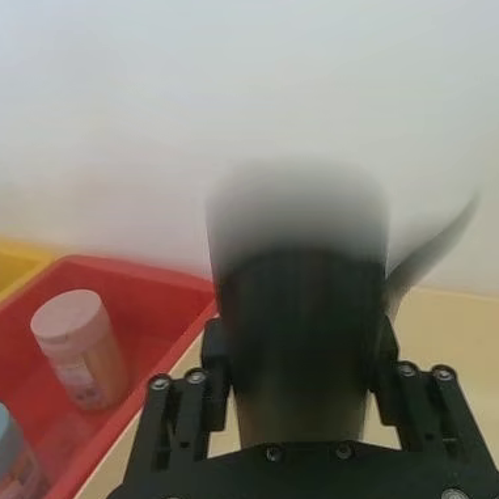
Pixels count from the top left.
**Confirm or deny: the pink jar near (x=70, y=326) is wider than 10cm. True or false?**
False

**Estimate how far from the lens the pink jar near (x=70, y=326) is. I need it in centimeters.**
34.8

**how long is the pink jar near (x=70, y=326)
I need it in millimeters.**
90

